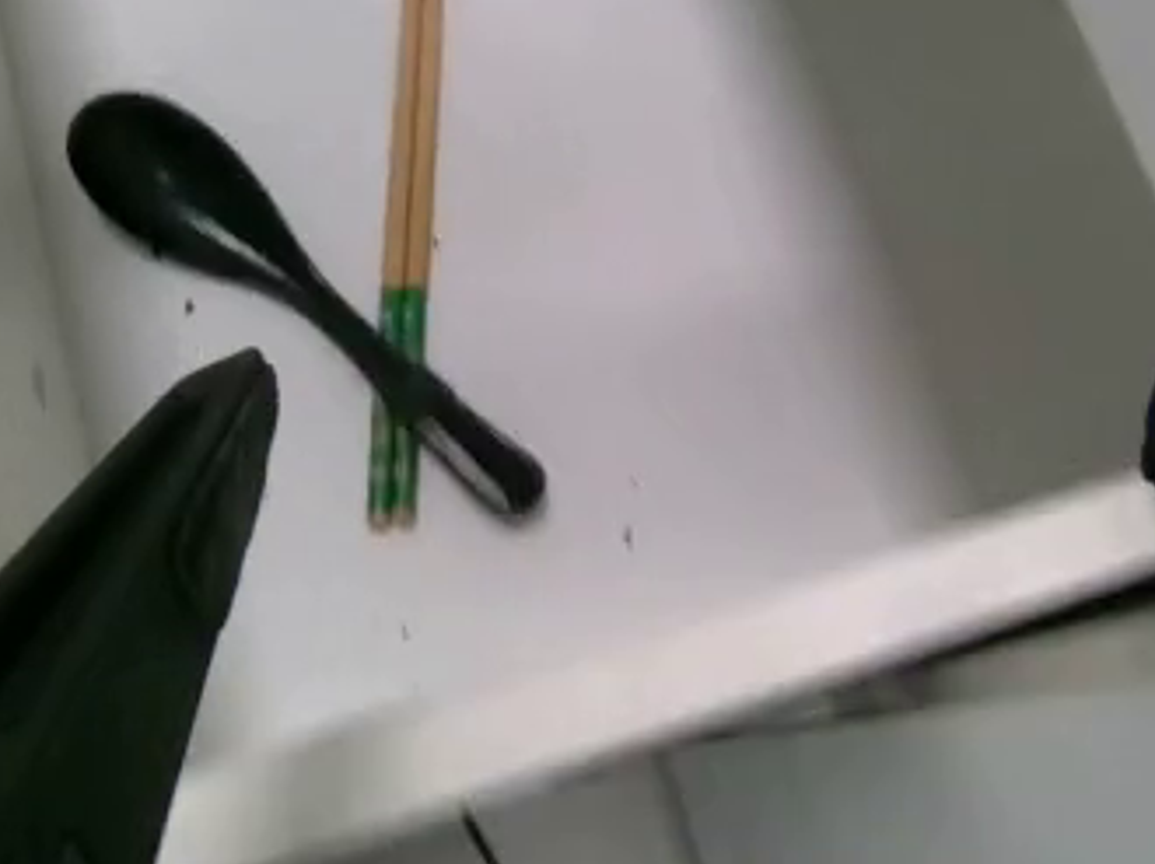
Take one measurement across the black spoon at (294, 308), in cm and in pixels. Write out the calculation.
Physical span ~ 17.4 cm
Edge pixels: (89, 103), (500, 513)
Span in pixels = sqrt((500 - 89)**2 + (513 - 103)**2) = 581 px
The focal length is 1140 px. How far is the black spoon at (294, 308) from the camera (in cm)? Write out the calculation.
Distance = focal length * physical span / span in pixels = 1140 * 17.4 / 581 = 34.1 cm
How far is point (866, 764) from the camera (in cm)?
35.6
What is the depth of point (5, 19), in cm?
35.3
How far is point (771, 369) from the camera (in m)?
0.360
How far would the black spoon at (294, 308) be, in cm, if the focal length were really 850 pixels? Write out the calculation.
Distance = focal length * physical span / span in pixels = 850 * 17.4 / 581 = 25.5 cm
